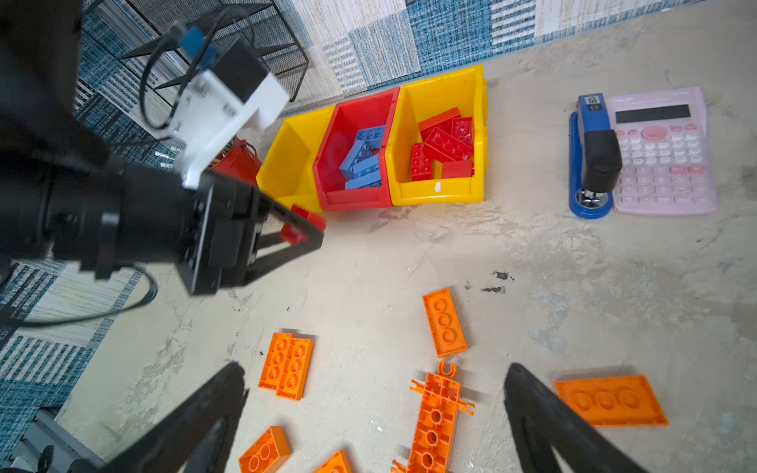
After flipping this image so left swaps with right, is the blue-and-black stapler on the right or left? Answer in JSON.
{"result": "left"}
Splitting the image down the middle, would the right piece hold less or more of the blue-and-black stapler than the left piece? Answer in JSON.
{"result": "more"}
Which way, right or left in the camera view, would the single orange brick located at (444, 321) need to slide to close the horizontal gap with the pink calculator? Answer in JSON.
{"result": "right"}
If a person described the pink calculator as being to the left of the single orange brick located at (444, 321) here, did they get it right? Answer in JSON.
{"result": "no"}
